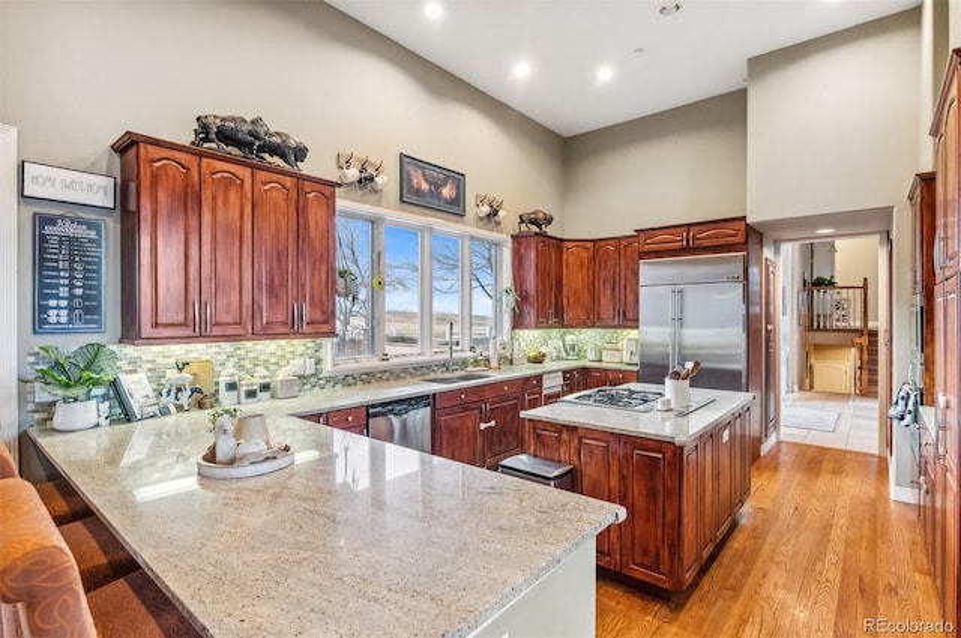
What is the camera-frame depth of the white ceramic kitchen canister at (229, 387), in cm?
310.5
